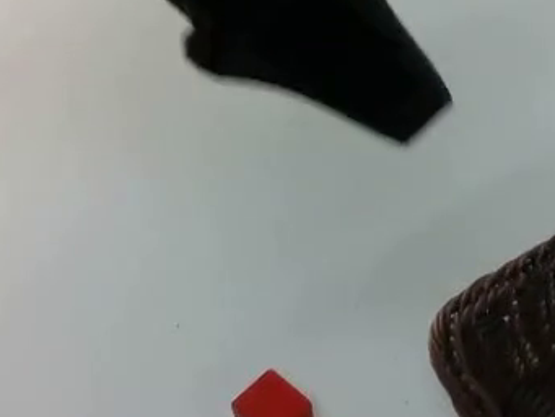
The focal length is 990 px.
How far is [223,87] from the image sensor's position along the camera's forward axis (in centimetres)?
66.4

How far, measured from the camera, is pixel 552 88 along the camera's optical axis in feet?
2.11

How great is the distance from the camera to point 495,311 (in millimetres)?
473

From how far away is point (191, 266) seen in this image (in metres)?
0.58

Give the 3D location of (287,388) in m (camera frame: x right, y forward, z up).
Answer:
(0.005, 0.492, -0.090)

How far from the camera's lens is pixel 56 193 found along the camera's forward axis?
24.30 inches

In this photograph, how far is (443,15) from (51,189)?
28.9 centimetres

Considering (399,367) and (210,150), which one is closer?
(399,367)

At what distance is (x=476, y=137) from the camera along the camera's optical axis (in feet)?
2.04

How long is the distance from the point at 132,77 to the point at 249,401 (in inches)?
10.69

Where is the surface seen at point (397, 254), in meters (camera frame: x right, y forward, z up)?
(0.070, 0.571, -0.027)

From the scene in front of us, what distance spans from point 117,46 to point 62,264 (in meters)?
0.18

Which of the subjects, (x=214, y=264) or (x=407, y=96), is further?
(x=214, y=264)

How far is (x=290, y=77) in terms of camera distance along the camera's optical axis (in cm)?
27.0

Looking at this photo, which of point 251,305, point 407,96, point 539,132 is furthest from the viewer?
point 539,132

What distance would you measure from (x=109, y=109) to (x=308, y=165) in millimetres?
137

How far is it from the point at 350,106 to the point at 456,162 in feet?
1.13

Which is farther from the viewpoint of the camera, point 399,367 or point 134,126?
point 134,126

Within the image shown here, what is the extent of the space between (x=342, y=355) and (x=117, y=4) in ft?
1.06

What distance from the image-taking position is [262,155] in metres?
0.62

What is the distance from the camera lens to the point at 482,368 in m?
0.48

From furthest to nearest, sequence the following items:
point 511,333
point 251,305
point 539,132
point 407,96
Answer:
point 539,132
point 251,305
point 511,333
point 407,96

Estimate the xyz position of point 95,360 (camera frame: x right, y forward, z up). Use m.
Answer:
(-0.099, 0.542, -0.083)
